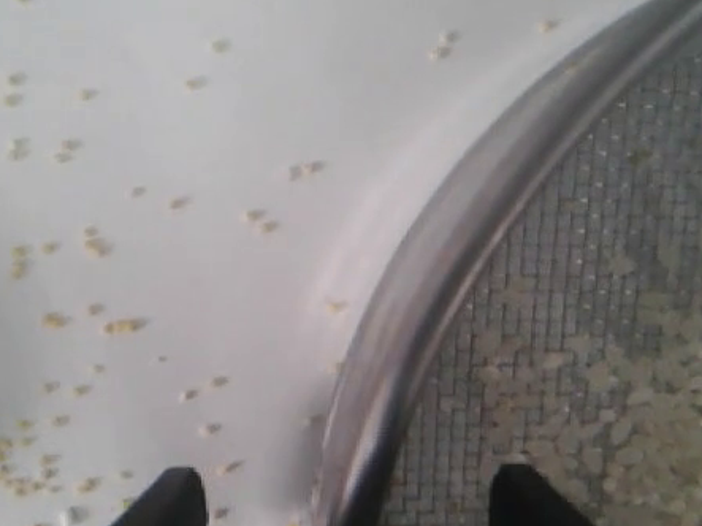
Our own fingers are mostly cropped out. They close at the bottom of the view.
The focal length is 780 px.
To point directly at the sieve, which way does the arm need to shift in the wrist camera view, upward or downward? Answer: Up
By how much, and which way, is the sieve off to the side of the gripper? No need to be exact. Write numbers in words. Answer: Three centimetres to the right
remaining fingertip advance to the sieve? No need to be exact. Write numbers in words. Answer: Three centimetres
